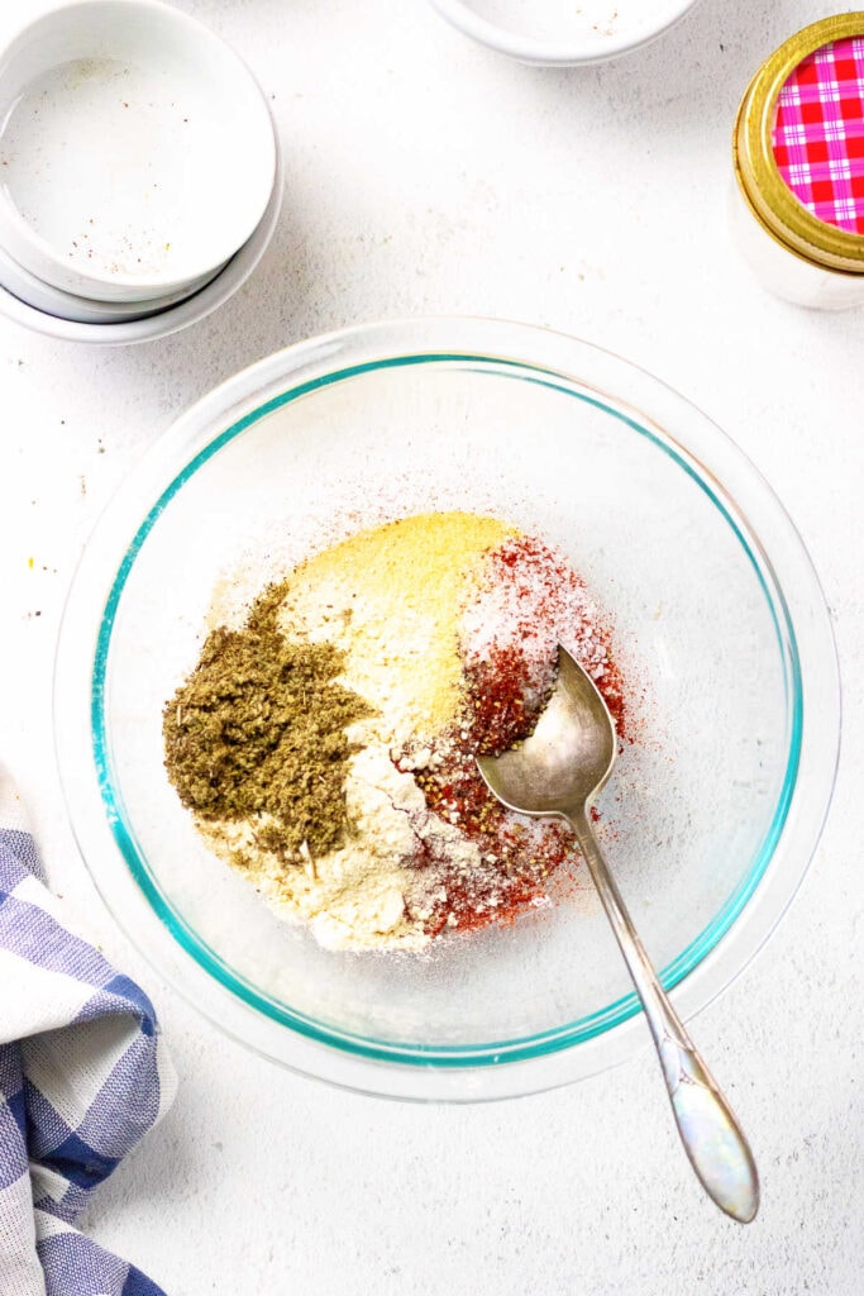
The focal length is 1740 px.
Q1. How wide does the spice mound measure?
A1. about 0.124 metres

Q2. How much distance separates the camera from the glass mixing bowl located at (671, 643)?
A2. about 0.511 metres

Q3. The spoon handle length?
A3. about 0.111 metres

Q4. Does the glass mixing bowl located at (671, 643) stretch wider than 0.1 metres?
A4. yes

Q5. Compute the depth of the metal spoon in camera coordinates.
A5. about 0.488 metres

